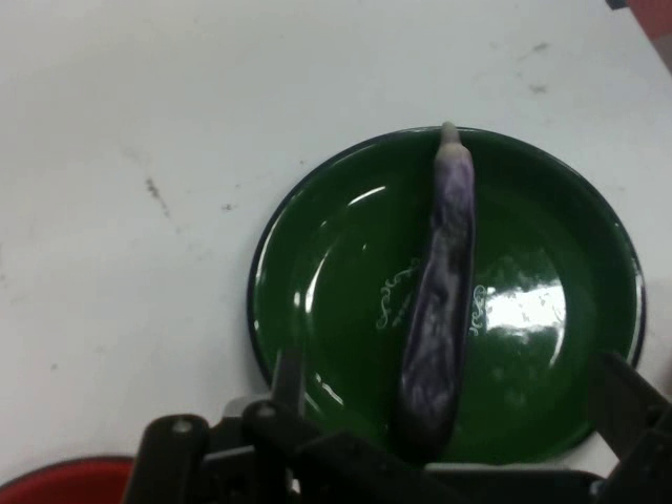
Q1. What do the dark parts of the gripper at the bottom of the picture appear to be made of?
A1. Black plastic or metal

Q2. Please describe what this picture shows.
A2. The picture shows a long purple eggplant lying on a round, glossy green plate on a scuffed white surface, with part of a red object and dark gripper parts along the lower edge.

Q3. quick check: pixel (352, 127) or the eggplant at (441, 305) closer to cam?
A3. the eggplant at (441, 305)

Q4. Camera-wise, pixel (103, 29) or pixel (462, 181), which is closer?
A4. pixel (462, 181)

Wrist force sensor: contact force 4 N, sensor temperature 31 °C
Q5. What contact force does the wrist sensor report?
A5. 4 N

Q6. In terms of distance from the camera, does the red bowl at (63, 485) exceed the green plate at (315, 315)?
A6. no

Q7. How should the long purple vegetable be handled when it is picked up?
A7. It should be gripped gently around its middle so that its skin is not bruised.

